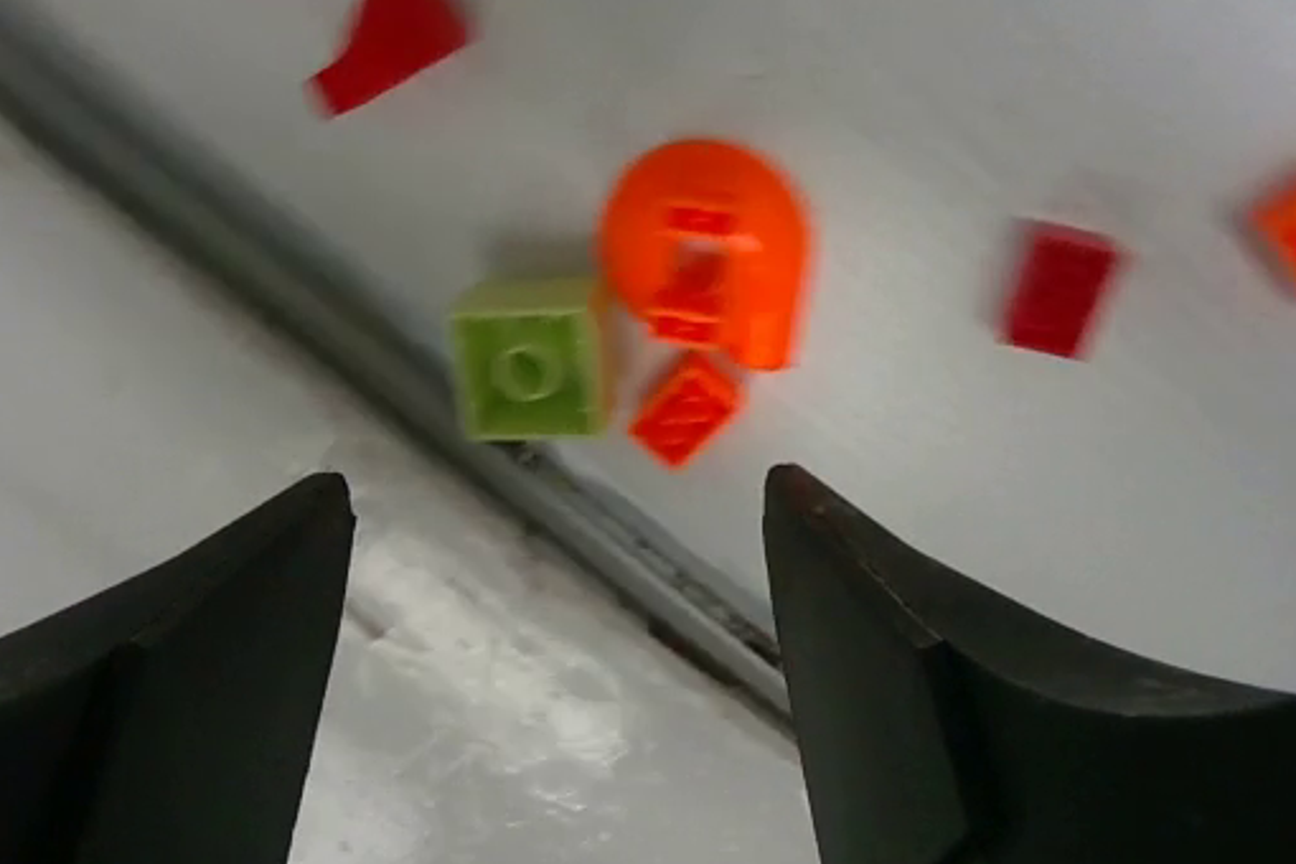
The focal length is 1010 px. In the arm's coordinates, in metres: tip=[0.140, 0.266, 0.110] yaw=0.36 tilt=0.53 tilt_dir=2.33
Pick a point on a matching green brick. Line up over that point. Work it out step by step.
Matching green brick: at (527, 339)
Where the gripper would land: (647, 316)
Error right in the picture ≈ -0.025 m
Error up in the picture ≈ -0.004 m
Picture right, in the arm's axes = (cos(yaw), sin(yaw)) = (cos(0.36), sin(0.36)) = (0.936, 0.352)
Picture up, in the arm's axes = (-sin(yaw), cos(yaw)) = (-0.352, 0.936)
Move = error right × picture right + error up × picture up = -0.025 × (0.936, 0.352) + (-0.004) × (-0.352, 0.936) = (-0.022, -0.013) m
Target = tip + move = (0.140, 0.266) + (-0.022, -0.013) = (0.118, 0.253) m
Distance to move = √((-0.022)² + (-0.013)²) = 0.026 m
Lined up before the move (within 0.02 m)? 0.026 ≥ 0.02, so no
